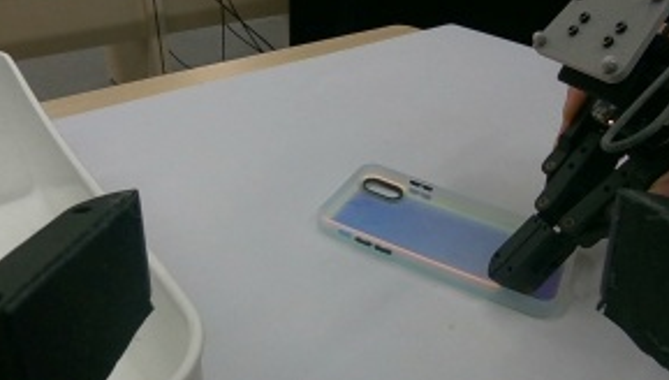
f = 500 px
In this picture, how far from the camera is the spot at (207, 110)? In mm, please. Answer in JSON.
=> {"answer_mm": 458}
What's the distance from my viewpoint to the spot at (304, 214)? In mm, please. Answer in JSON.
=> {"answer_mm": 332}
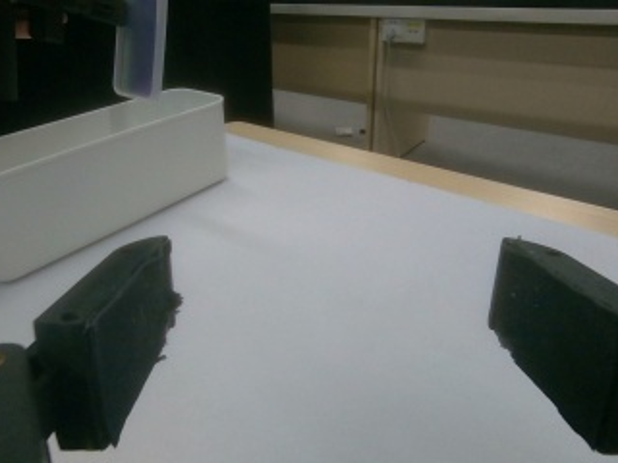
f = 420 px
In this picture, how far from the camera is the spot at (611, 326)? In mm, please. Answer in JSON.
=> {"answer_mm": 69}
What's the distance from my viewpoint to the spot at (221, 253)? In mm, please. Answer in JSON.
=> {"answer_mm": 371}
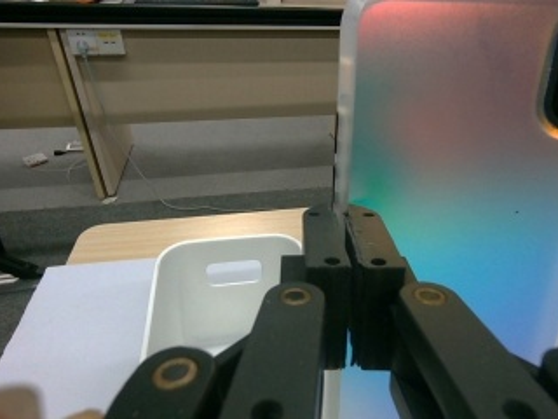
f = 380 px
In this picture, how far from the camera is the spot at (63, 192)? In mm, please. Answer in JSON.
=> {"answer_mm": 1762}
What's the distance from my viewpoint to the spot at (142, 131)? In mm, please. Answer in JSON.
=> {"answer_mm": 2398}
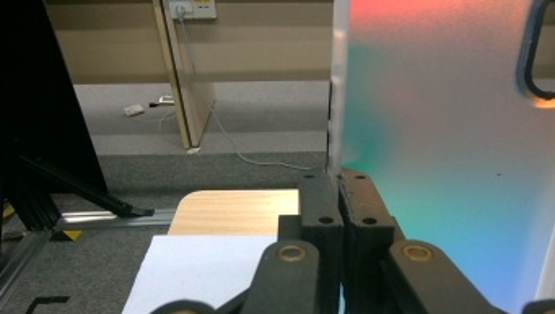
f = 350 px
In this picture, how far from the camera is the spot at (142, 127)? In mm, please. Answer in JSON.
=> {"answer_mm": 1961}
What's the distance from my viewpoint to the spot at (223, 46)? In mm, please. Answer in JSON.
=> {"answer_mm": 1573}
